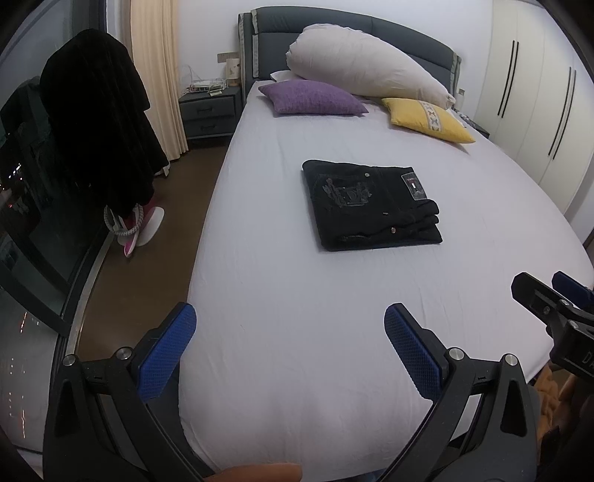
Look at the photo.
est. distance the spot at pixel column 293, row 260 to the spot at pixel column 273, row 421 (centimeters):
21.9
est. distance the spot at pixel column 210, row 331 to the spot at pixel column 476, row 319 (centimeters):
40.4
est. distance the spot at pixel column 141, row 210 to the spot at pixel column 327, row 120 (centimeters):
103.9
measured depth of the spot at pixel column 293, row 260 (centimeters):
33.4
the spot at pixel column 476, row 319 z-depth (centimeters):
26.9
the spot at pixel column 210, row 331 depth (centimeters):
25.6
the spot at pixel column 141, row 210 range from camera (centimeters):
106.0
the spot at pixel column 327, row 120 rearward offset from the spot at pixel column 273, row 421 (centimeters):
58.1
